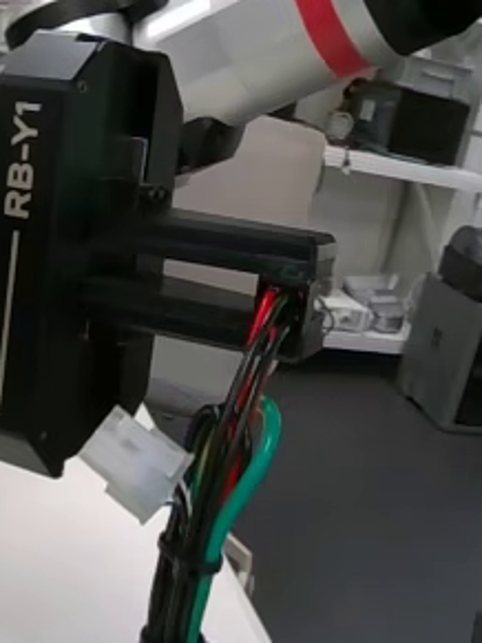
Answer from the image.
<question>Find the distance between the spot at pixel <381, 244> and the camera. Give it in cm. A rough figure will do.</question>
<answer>around 406 cm</answer>
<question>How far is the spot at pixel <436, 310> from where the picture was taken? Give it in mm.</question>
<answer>around 3682 mm</answer>
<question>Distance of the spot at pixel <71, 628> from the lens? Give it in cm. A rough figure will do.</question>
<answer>around 58 cm</answer>
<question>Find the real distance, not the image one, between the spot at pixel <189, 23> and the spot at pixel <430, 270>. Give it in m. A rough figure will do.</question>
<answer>around 3.69 m</answer>
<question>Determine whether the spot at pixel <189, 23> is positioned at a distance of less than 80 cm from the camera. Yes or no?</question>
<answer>yes</answer>
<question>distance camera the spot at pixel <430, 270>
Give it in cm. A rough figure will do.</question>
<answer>around 404 cm</answer>
